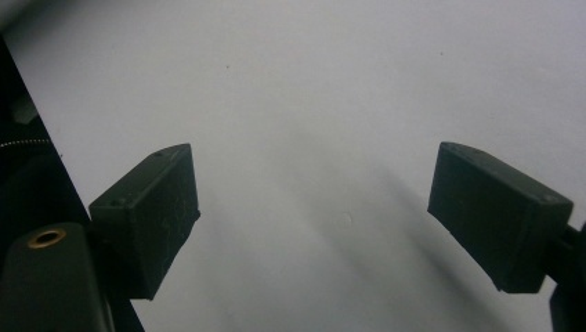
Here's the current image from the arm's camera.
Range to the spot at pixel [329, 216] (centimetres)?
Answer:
13.0 cm
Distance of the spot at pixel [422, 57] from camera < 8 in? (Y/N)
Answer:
Y
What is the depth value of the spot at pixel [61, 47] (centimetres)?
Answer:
21.9 cm
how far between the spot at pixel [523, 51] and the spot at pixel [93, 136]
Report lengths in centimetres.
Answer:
23.0 cm
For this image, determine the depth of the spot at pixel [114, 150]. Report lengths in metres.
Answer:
0.173 m
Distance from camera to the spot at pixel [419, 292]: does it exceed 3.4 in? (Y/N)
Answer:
Y
